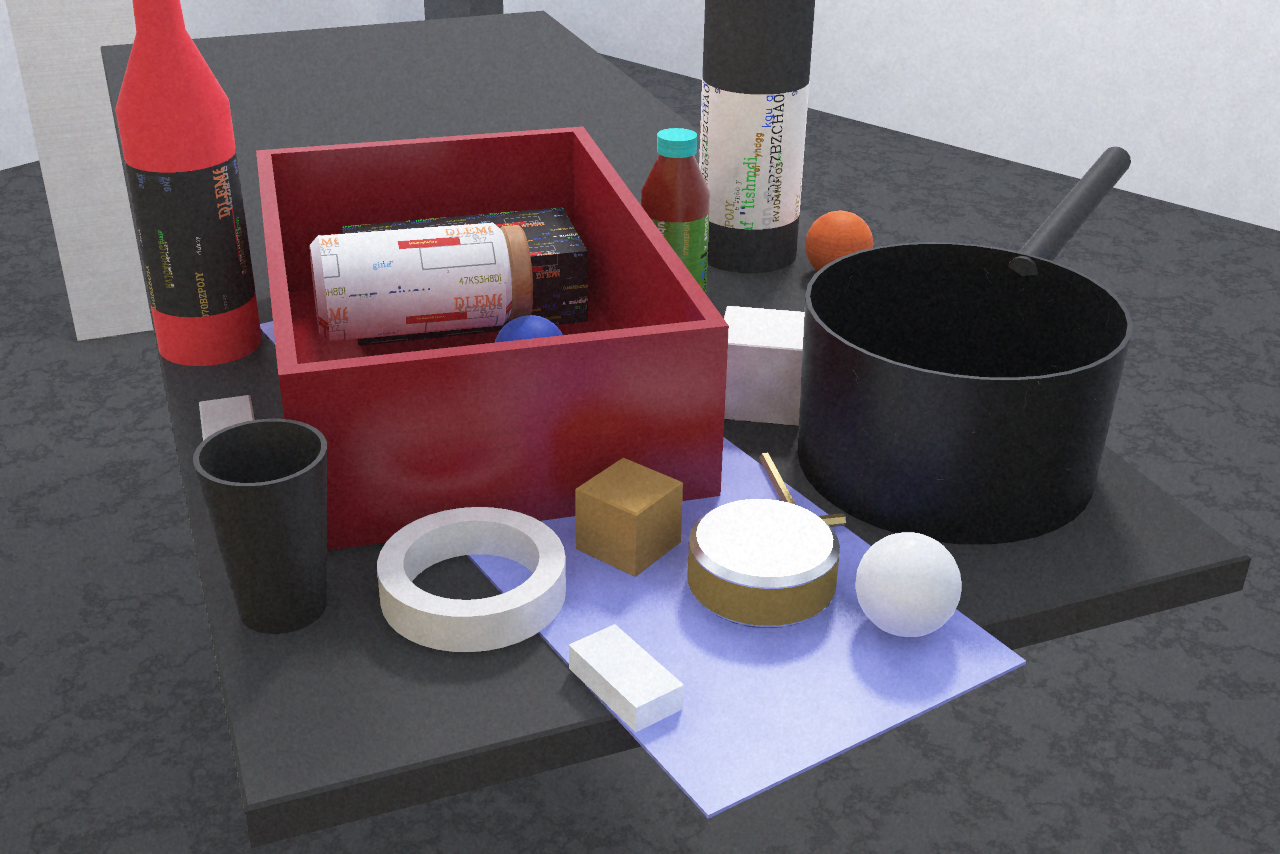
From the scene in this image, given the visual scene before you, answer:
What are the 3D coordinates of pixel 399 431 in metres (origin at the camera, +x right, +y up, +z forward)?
(-0.138, -0.003, 0.805)

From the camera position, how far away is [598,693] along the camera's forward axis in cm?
72.2

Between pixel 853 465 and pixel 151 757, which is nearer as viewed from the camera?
pixel 853 465

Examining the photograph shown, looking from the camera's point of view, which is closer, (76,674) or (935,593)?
(935,593)

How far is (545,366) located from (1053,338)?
364mm

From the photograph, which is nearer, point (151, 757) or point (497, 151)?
point (497, 151)

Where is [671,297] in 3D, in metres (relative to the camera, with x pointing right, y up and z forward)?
(0.020, 0.084, 0.904)

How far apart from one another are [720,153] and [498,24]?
854 mm

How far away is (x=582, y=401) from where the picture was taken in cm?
82.7

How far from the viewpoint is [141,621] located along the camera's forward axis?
1.86 metres

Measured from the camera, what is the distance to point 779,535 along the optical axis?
2.591 ft

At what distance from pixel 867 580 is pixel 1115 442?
5.512 ft

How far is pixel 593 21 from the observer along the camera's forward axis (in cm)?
424.1

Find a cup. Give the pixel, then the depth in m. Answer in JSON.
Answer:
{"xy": [269, 518], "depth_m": 0.721}

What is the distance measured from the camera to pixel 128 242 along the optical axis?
2.50 metres

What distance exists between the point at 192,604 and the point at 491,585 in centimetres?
121.1

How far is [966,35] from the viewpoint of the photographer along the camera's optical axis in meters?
3.43

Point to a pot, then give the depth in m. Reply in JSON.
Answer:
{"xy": [962, 426], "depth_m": 0.807}

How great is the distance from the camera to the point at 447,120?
154.1cm
